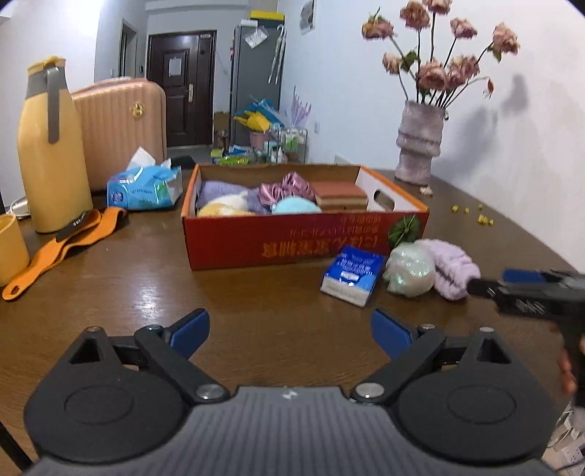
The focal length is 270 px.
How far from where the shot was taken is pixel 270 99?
2782mm

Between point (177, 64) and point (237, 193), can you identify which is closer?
point (237, 193)

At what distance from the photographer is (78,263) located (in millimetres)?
292

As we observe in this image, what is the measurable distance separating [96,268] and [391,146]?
1215 millimetres

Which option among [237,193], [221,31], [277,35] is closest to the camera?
[237,193]

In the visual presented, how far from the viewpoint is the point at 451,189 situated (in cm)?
74.7

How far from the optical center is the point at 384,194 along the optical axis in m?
0.458

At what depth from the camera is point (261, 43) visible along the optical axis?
2.404m

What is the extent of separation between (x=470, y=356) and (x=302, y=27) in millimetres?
2669

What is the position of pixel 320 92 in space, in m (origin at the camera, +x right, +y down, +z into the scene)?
(0.216, -1.123, 1.790)

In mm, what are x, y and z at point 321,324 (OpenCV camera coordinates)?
(29, 78, 258)

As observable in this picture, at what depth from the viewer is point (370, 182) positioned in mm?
499

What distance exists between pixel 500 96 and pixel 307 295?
81.2cm

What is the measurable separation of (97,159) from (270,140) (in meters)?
2.083

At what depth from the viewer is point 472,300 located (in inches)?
11.62

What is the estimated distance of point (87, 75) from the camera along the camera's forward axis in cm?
165.8

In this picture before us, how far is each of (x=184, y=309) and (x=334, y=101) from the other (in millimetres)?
1733

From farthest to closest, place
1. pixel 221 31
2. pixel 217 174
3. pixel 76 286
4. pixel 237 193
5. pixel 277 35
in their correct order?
pixel 221 31 → pixel 277 35 → pixel 217 174 → pixel 237 193 → pixel 76 286

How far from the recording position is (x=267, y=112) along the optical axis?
245.1 cm

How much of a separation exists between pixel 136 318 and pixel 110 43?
3.313m

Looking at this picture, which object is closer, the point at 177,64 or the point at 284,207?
the point at 284,207

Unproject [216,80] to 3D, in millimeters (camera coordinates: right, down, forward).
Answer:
(-1238, -2728, 3834)

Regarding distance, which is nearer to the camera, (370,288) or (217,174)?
(370,288)
